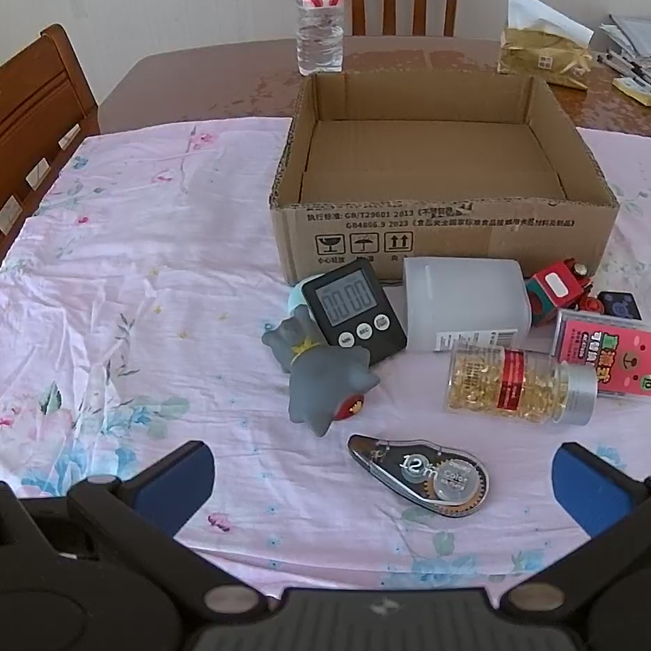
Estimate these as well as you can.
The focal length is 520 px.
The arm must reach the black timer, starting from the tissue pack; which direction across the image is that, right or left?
left
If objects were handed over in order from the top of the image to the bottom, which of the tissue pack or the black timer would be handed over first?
the tissue pack
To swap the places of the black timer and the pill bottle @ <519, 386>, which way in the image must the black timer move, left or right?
right
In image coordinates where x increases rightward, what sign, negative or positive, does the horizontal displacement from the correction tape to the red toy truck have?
positive
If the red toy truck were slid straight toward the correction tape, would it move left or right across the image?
left
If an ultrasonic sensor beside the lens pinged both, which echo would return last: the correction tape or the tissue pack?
the tissue pack
